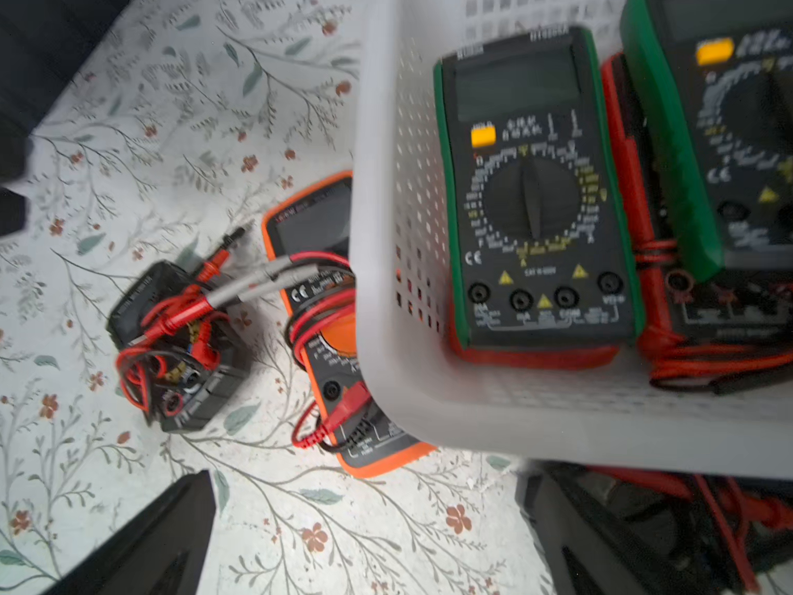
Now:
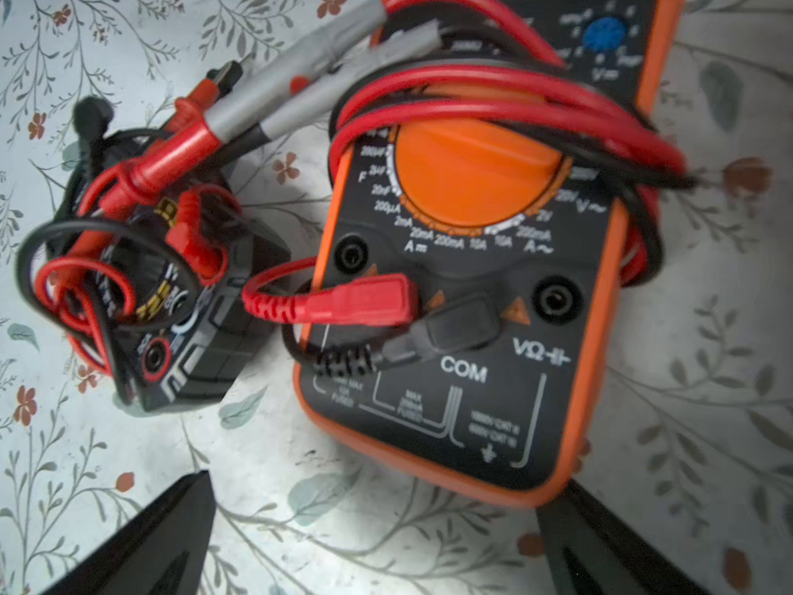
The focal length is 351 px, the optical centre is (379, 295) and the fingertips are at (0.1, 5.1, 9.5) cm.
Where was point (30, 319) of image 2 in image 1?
[53, 351]
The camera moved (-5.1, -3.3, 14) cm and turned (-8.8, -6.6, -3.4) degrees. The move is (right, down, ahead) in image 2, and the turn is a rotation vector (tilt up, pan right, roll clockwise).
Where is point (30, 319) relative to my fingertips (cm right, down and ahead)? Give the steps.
In image 1: (53, 351)
Lens distortion: small
With the camera's turn undone = (53, 351) rotated by (8.8, 6.6, 3.4) degrees = (123, 278)
Shift in x = 123 - 30 = 93 px
Pixels from centre = 123 - 379 = -256 px
Depth = (focal length * move right - pixels from centre * move ahead) / shift = (351 * (-5.1) - (-256) * 14) / 93 = (-1790.1 - (-3584)) / 93 = 1793.9 / 93 = 19.3 cm
Right of the camera = (x - centre x) * depth / focal length = (30 - 379) * 19.3 / 351 = -19.2 cm
Down from the camera = (y - centre y) * depth / focal length = (319 - 295) * 19.3 / 351 = 1.3 cm
From the fingertips = (right, down, depth) - fingertips = (-19.2, 1.3, 19.3) - (0.1, 5.1, 9.5) = (-19.3, -3.8, 9.8) cm
Would the fingertips close on that exact spot? no
